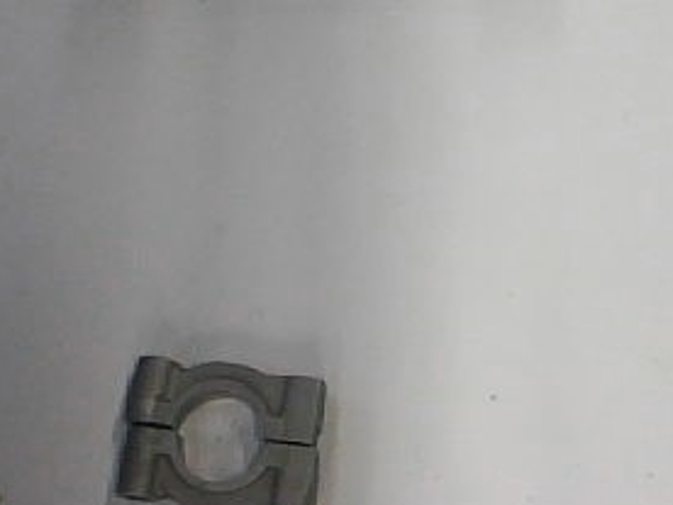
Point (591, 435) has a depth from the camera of 32.6 centimetres.
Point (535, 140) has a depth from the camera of 35.9 centimetres.
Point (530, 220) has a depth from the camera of 35.0 centimetres.
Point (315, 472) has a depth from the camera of 31.5 centimetres.
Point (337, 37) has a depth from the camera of 37.6 centimetres.
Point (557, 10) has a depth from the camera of 37.5 centimetres.
